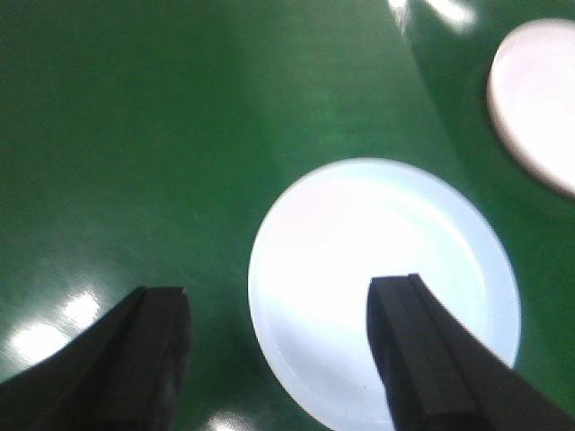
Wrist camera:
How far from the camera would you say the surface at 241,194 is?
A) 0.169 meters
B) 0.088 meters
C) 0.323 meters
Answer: C
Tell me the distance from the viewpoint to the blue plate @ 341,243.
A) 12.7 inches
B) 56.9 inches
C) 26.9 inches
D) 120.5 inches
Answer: A
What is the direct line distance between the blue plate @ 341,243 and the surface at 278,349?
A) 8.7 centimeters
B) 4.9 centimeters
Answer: A
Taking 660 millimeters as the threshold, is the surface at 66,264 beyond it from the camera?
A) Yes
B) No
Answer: B
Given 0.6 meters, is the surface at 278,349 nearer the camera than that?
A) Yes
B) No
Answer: A
